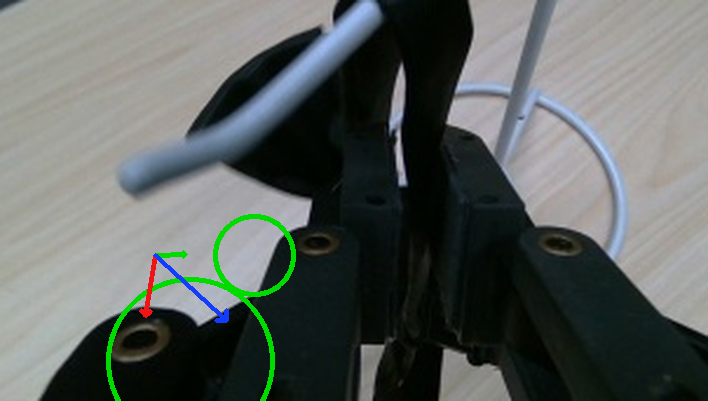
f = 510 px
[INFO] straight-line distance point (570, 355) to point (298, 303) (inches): 1.3
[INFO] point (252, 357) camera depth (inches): 2.2
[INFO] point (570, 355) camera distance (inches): 2.3
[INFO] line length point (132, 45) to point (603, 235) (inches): 12.2
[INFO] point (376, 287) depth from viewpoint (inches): 3.3
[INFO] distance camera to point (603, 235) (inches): 10.0
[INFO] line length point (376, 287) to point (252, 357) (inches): 1.2
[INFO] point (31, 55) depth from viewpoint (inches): 13.4
